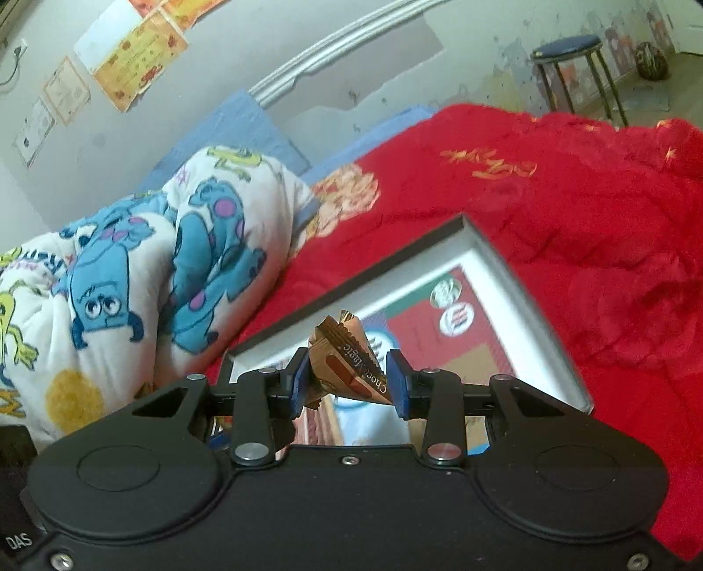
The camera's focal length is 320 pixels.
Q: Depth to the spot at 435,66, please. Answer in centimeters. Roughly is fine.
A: The camera is separated from the spot at 435,66 by 104 centimetres.
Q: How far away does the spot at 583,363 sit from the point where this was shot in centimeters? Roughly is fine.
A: Looking through the camera, the spot at 583,363 is about 16 centimetres away.
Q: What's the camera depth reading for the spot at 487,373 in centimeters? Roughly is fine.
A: In this image, the depth of the spot at 487,373 is roughly 20 centimetres.
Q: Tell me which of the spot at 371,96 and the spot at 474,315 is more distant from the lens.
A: Of the spot at 371,96 and the spot at 474,315, the camera is farther from the spot at 371,96.
